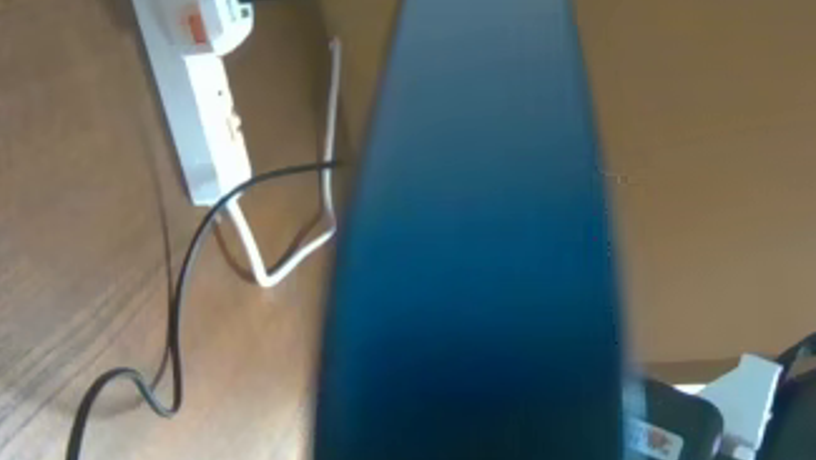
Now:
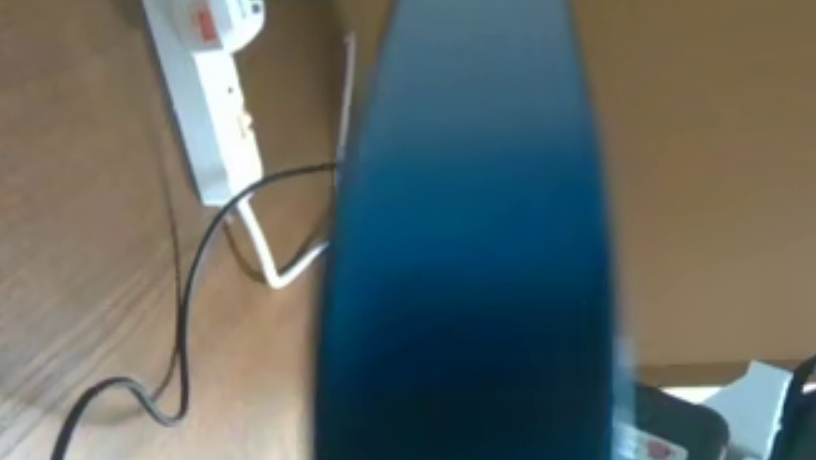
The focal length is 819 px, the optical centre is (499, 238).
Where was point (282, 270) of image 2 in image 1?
[271, 269]
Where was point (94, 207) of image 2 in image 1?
[88, 205]
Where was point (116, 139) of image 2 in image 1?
[110, 139]
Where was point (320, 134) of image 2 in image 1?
[306, 135]
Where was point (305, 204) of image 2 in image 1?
[293, 203]
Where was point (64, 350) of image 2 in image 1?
[60, 343]
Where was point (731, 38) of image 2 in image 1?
[709, 42]
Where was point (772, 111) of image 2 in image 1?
[749, 113]
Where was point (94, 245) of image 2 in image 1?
[89, 241]
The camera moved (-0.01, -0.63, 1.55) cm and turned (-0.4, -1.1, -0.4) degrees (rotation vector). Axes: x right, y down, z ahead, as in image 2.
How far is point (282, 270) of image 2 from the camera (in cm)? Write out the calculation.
Same point in image 1: (271, 269)
Lens distortion: small
With the camera's turn undone = (271, 269) rotated by (0.4, 1.1, 0.4) degrees = (288, 262)
Shift in y = 262 - 270 = -8 px, too small to triangulate
Depth by eye ~ 65.8 cm
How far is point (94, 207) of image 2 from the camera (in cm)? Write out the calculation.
Same point in image 1: (88, 205)
Lens distortion: small
With the camera's turn undone = (88, 205) rotated by (0.4, 1.1, 0.4) degrees = (108, 197)
Shift in x = 108 - 94 = 14 px
Pixels from centre = 108 - 499 = -391 px
Depth = (focal length * move right - pixels from centre * move ahead) / shift = (819 * (-0.01) - (-391) * 1.55) / 14 = (-8.19 - (-606.05)) / 14 = 597.86 / 14 = 42.7 cm
